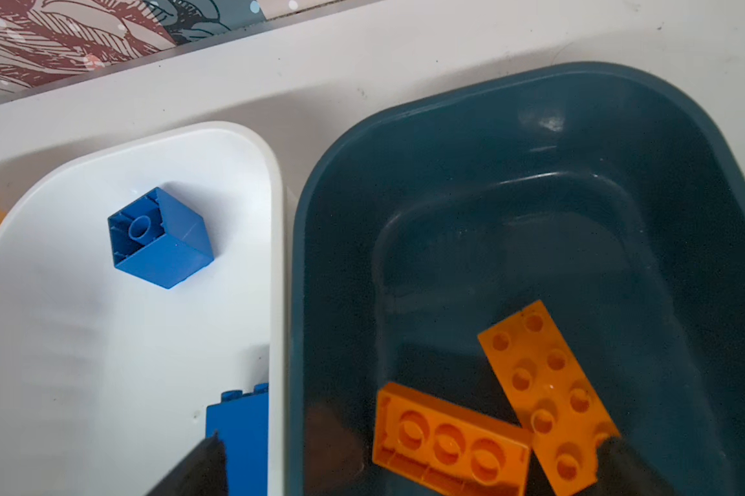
Operator: To get the blue brick @ x=239, y=416 centred in the shot as soon as possible, should the camera turn left or right?
Robot: left
Operator: If a vertical line is drawn on the image halfway between the blue brick @ x=239, y=416 and the orange lego @ x=459, y=451, is the blue brick @ x=239, y=416 to its left or right?
Robot: left
